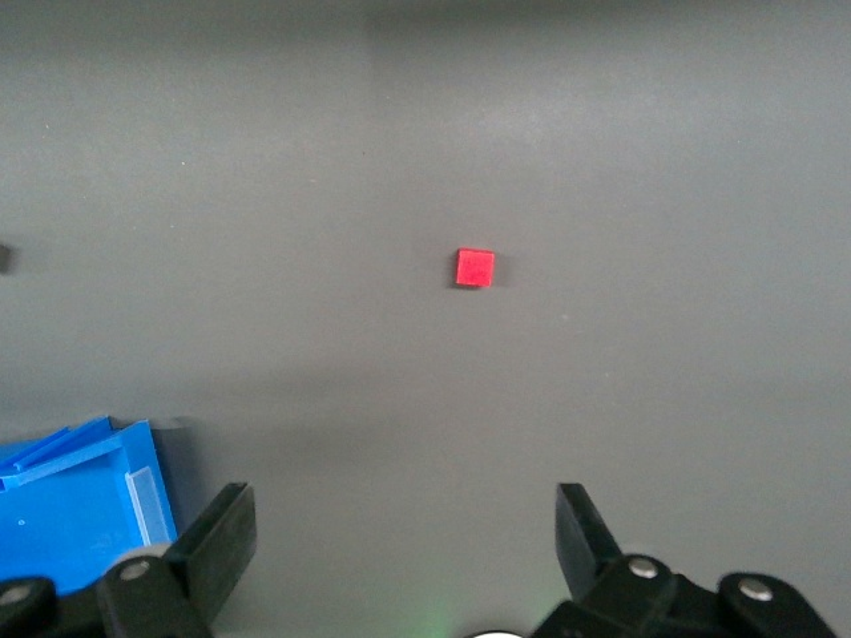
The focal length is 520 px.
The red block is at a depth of 22.2 in.
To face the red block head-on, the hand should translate 2.5 in right and 2.6 in up.
